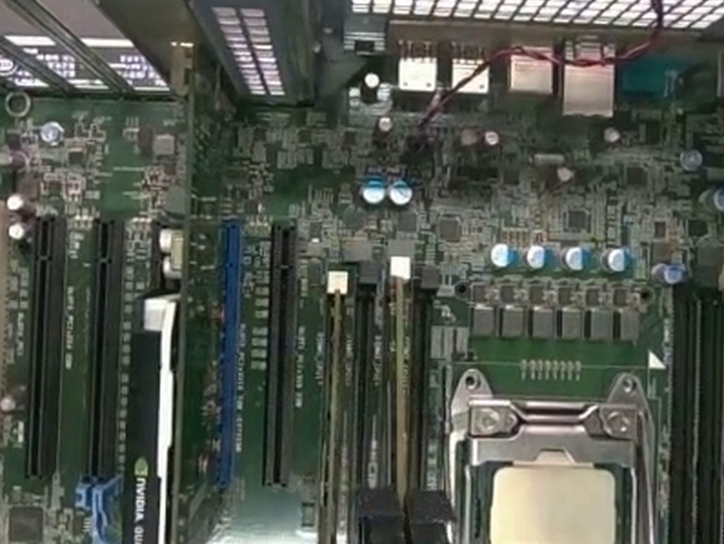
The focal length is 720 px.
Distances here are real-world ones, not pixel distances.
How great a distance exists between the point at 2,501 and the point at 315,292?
131 mm

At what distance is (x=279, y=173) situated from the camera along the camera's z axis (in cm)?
25.5

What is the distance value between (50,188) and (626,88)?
0.207m

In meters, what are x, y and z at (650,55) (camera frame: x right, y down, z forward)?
(0.098, -0.074, 0.243)

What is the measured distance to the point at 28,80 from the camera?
0.235 m

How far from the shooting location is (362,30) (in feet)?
0.744

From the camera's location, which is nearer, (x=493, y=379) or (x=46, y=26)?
(x=46, y=26)

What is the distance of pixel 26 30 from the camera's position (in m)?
0.185

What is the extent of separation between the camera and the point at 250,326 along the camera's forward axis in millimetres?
255

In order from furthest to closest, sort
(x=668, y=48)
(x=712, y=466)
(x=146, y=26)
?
(x=712, y=466) > (x=668, y=48) > (x=146, y=26)

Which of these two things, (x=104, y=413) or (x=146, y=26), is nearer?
(x=146, y=26)

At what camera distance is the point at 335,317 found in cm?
25.0

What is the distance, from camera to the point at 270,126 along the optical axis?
0.255m

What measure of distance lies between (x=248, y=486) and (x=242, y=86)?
137mm

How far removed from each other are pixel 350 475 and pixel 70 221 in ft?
0.436

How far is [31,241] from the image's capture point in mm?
245

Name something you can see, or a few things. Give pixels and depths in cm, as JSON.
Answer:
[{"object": "square silver processor socket", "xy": [550, 497], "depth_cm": 25.2}]

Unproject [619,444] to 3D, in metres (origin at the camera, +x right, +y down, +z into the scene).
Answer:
(0.090, 0.060, 0.253)
